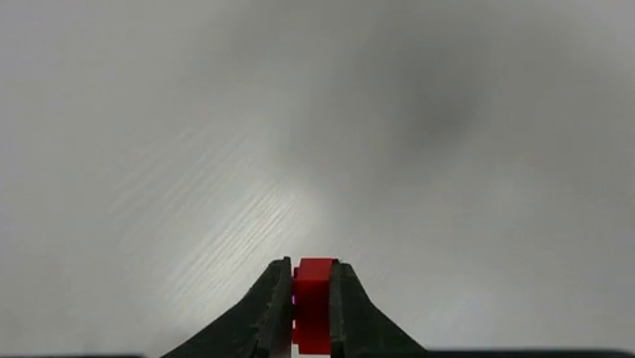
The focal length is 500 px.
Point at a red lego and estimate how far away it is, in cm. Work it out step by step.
Pixel: (313, 312)
Edge pixels: (309, 355), (315, 258)
Size in the image = √((315 - 309)² + (355 - 258)²) = 97 px
Physical size ≈ 2.7 cm
Distance = focal length · physical size / size in the image = 500 · 2.7 / 97 = 13.9 cm
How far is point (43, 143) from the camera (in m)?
0.265
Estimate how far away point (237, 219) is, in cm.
29.4
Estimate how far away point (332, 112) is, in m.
0.338
